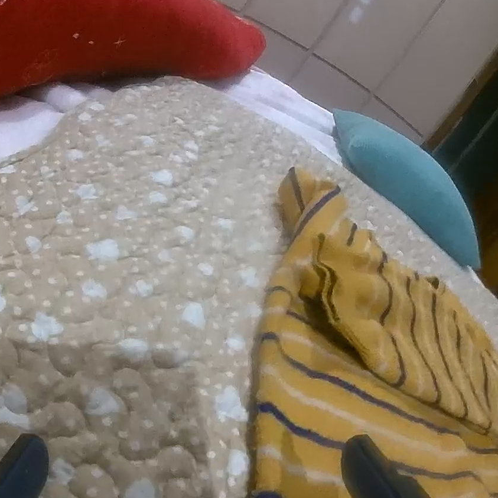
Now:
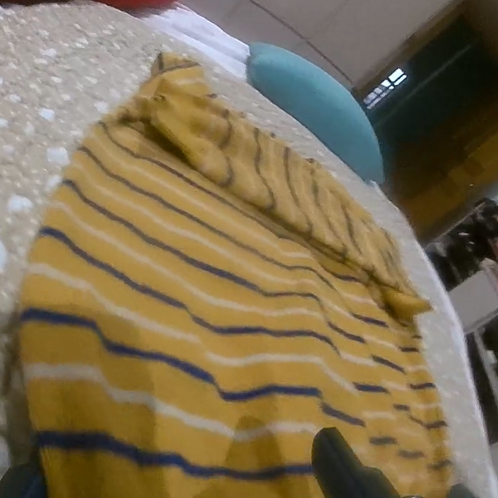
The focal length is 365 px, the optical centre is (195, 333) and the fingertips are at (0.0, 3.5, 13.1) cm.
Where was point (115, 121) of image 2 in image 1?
[281, 320]
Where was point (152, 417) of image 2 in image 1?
out of view
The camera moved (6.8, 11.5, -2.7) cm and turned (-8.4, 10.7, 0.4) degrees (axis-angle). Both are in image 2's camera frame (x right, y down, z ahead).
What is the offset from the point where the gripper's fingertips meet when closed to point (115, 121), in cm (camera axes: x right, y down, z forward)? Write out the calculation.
Same point in image 1: (281, 320)
Lens distortion: too large to triangulate
Depth ≈ 22.4 cm
Right of the camera ≈ -5.7 cm
Down from the camera ≈ -15.0 cm
From the fingertips = (right, down, depth) − fingertips = (-5.7, -15.0, 22.4) − (0.0, 3.5, 13.1) = (-5.7, -18.5, 9.3) cm
Would closing now pinch that exact spot? no
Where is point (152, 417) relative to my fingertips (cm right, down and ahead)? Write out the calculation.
Same point in image 1: out of view, so can't triangulate
Depth ≈ 12.3 cm
Right of the camera = (x − centre x) × depth ÷ focal length = (152 − 195) × 12.3 ÷ 365 = -1.4 cm
Down from the camera = (y − centre y) × depth ÷ focal length = (417 − 333) × 12.3 ÷ 365 = 2.8 cm
From the fingertips = (right, down, depth) − fingertips = (-1.4, 2.8, 12.3) − (0.0, 3.5, 13.1) = (-1.4, -0.7, -0.8) cm
Would closing now pinch that exact spot? yes
